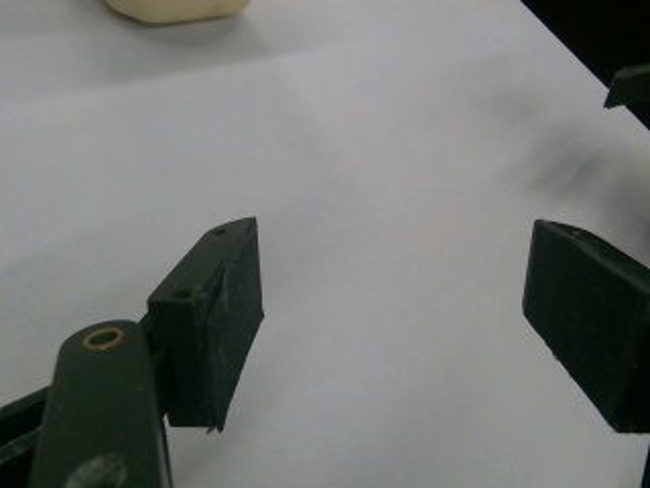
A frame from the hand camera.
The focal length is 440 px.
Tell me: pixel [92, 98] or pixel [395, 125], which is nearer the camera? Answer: Pixel [92, 98].
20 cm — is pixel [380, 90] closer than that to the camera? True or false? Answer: False.
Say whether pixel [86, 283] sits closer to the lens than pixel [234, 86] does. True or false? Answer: True.
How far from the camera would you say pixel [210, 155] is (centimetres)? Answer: 19.5 cm.
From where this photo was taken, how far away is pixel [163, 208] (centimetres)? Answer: 17.3 cm.
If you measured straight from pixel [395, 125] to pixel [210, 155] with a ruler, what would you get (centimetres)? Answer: 12.2 cm.
